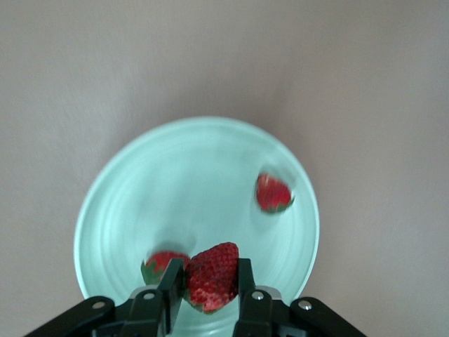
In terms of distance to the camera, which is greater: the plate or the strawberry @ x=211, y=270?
plate
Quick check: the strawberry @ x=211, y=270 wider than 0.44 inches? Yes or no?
yes
